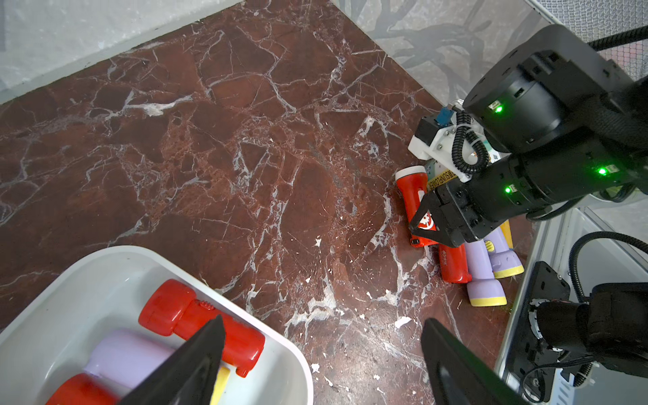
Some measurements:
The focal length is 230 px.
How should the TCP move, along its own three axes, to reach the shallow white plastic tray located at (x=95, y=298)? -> 0.232 meters left, 0.100 meters down, 0.102 meters forward
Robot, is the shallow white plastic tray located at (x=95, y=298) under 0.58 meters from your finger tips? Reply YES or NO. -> YES
